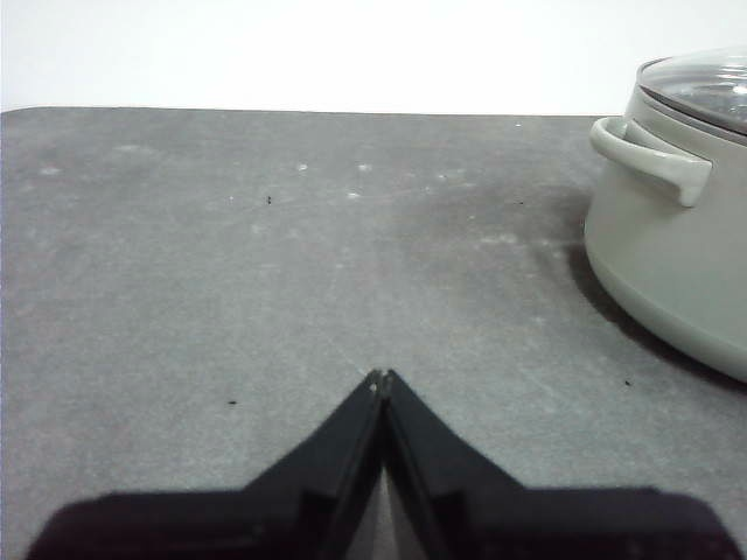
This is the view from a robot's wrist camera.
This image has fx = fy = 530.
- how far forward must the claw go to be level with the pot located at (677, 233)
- Around 16.1 centimeters forward.
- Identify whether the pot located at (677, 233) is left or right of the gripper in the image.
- Right, as far as I can tell.
